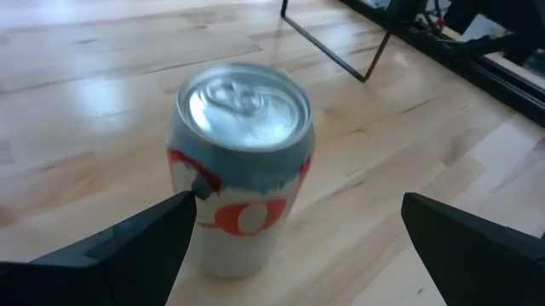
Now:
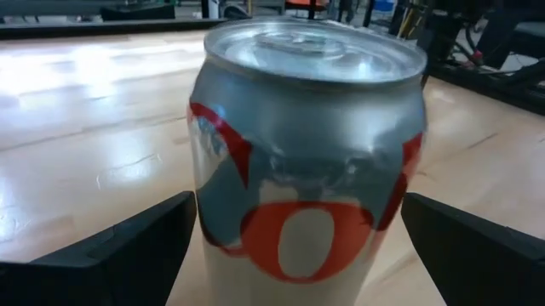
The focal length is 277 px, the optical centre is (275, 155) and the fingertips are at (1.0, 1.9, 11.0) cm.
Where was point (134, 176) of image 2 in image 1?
[123, 123]
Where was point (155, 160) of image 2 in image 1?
[142, 109]
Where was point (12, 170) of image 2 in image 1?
[10, 116]
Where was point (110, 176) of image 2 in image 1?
[100, 123]
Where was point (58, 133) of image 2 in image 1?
[52, 77]
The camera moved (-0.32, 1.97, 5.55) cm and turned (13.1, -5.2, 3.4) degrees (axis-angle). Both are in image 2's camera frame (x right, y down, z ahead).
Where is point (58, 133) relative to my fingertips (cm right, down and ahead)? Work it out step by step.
In image 1: (52, 77)
Lens distortion: small
Without the rotation = (52, 77) rotated by (-13.1, 5.2, -3.4) degrees = (95, 156)
Disparity in x = 95 − 58 = 37 px
Pixels from centre = 95 − 275 = -180 px
Depth = (focal length × move right − pixels from centre × move ahead) / disparity = (277 × (-0.32) − (-180) × 5.55) / 37 = (-88.64 − (-999)) / 37 = 910.36 / 37 = 24.6 cm
Right of the camera ≈ -19.5 cm
Down from the camera ≈ -2.1 cm
Offset = (right, down, depth) − fingertips = (-19.5, -2.1, 24.6) − (1.0, 1.9, 11.0) = (-20.5, -4.0, 13.6) cm
Would closing now pinch that exact spot? no
